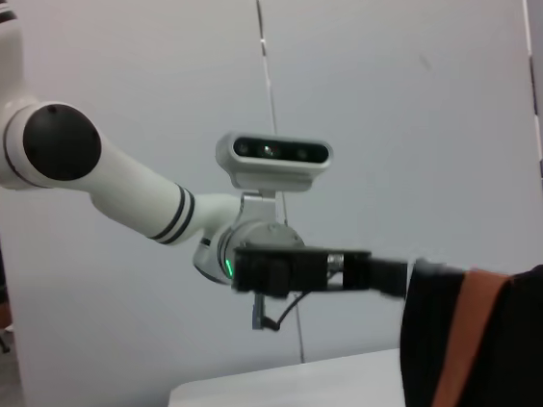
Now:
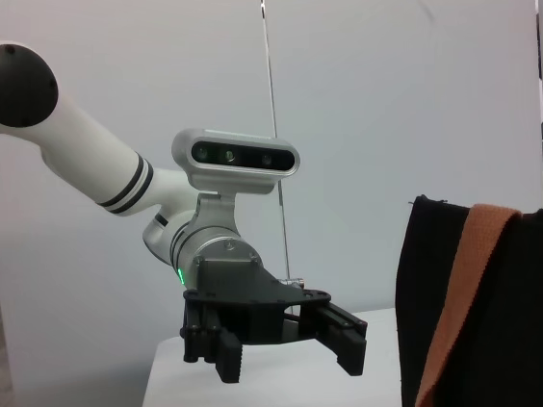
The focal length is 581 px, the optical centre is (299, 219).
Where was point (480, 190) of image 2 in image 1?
[484, 227]
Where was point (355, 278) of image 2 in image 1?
[364, 318]
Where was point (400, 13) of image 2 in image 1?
[398, 61]
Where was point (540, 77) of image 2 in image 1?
[536, 114]
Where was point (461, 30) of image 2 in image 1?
[458, 74]
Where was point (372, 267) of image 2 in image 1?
[379, 307]
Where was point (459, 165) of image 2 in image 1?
[462, 203]
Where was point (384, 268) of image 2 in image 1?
[392, 307]
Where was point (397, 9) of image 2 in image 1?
[395, 56]
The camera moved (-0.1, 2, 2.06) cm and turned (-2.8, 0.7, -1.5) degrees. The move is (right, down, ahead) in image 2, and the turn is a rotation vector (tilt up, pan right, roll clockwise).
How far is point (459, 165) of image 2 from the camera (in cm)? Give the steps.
Match in image 1: (462, 203)
Lens distortion: small
Without the rotation = (462, 203) rotated by (2.8, -0.7, 1.5) degrees = (455, 179)
Parallax in y = 179 − 165 = 14 px
Pixels from centre = 179 − 219 = -40 px
Depth = (focal length × move down − pixels from centre × move ahead) / parallax = (581 × 2 − (-40) × 2.06) / 14 = (1162 − (-82.4)) / 14 = 1244.4 / 14 = 88.9 cm
